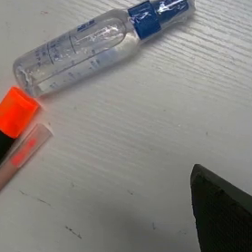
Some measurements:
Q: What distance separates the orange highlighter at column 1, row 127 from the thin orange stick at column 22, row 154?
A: about 0.03 meters
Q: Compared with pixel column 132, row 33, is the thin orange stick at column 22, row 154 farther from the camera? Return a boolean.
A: true
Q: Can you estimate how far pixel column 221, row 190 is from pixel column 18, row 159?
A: about 0.20 meters
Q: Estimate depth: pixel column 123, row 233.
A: about 0.28 meters
